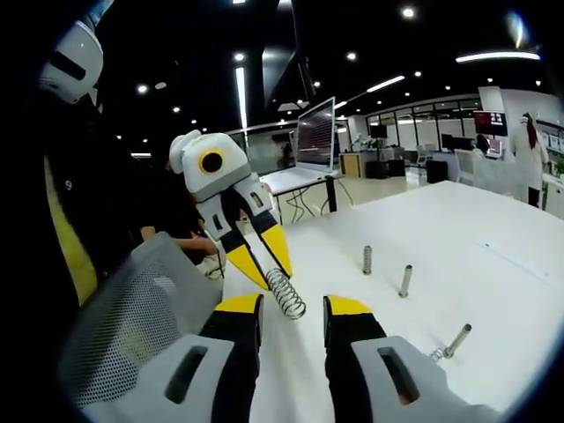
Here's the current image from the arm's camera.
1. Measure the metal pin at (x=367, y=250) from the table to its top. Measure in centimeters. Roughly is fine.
I'd say 5 centimetres.
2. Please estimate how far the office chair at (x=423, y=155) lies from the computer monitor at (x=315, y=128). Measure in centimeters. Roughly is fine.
Close to 542 centimetres.
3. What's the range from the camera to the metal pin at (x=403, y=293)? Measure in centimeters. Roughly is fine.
About 24 centimetres.
